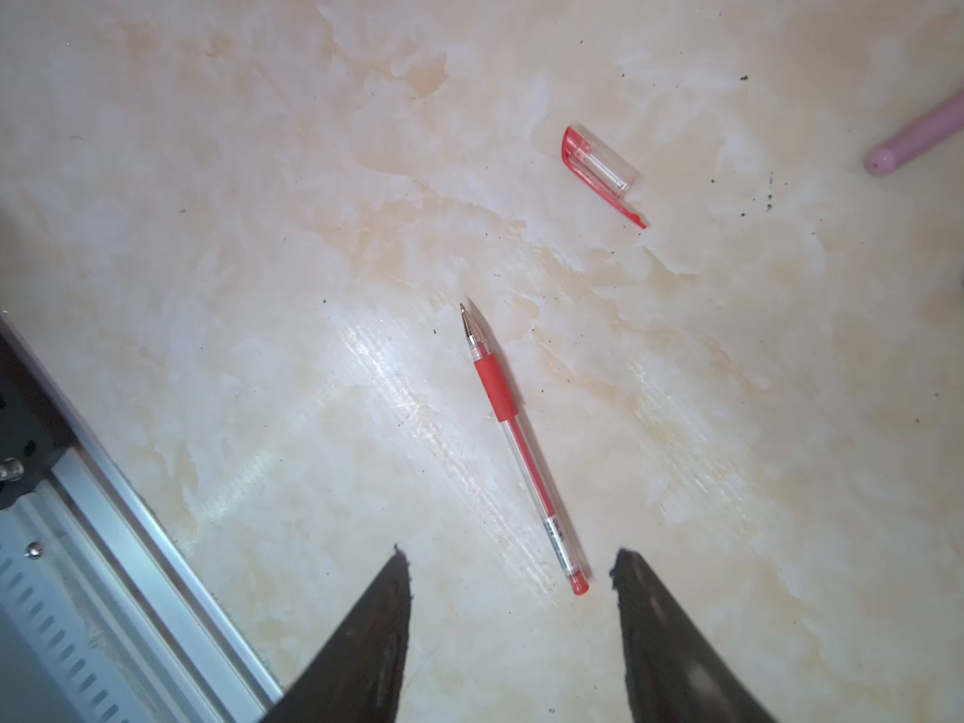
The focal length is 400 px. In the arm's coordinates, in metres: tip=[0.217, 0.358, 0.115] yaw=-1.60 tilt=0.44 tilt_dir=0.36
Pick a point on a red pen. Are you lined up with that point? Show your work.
Red pen: pixel (488, 367)
Where the gripper would land: (545, 443)
Error right in the image ≈ -0.025 m
Error up in the image ≈ 0.035 m
Image right, in the arm's axes = (cos(yaw), sin(yaw)) = (cos(-1.60), sin(-1.60)) = (-0.029, -1.000)
Image up, in the arm's axes = (-sin(yaw), cos(yaw)) = (1.000, -0.029)
Move = error right × image right + error up × image up = -0.025 × (-0.029, -1.000) + 0.035 × (1.000, -0.029) = (0.036, 0.024) m
Goal = tip + move = (0.217, 0.358) + (0.036, 0.024) = (0.253, 0.382) m
Distance to move = √(0.036² + 0.024²) = 0.043 m
Lined up (within 0.02 m)? 0.043 ≥ 0.02, so no
